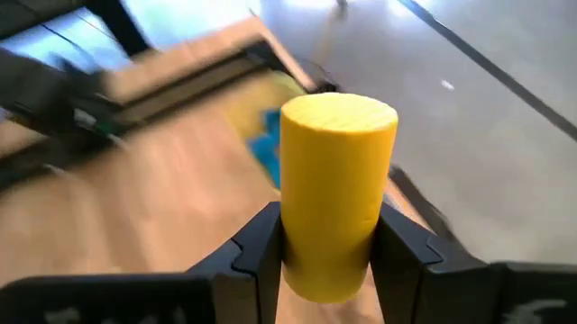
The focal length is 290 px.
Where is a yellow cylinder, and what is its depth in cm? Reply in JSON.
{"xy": [335, 194], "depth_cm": 7.0}
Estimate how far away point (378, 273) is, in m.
0.08
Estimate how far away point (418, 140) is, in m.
1.46
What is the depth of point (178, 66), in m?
0.60
